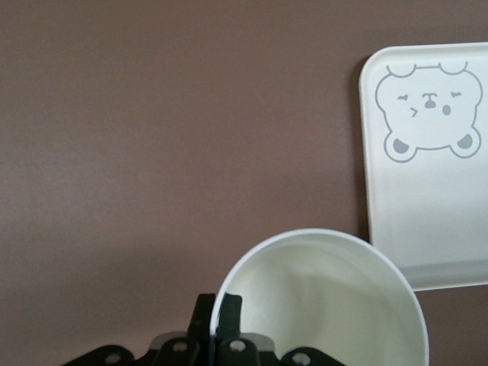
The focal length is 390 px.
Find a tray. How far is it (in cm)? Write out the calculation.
Location: (461, 116)
Edge pixels: (457, 43), (470, 284)
Apparent size = √((470 − 457)² + (284 − 43)²) = 241 px
Real size ≈ 22.2 cm
Depth = focal length × real size ÷ apparent size = 390 × 22.2 ÷ 241 = 35.9 cm
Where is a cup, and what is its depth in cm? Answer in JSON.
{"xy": [317, 289], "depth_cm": 19.9}
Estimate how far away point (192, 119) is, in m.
0.35
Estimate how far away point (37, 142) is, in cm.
34.1
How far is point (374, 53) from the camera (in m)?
0.34
